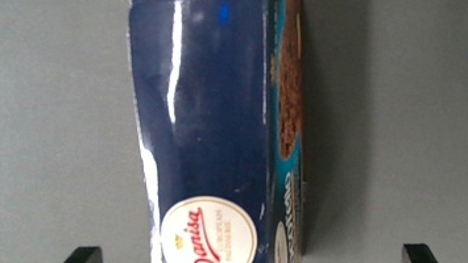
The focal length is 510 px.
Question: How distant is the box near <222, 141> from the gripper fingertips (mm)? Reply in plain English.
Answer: Right now, the box near <222, 141> is 45 mm from the gripper tips.

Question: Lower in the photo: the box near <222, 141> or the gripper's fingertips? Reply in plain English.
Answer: The gripper's fingertips are lower in the photo.

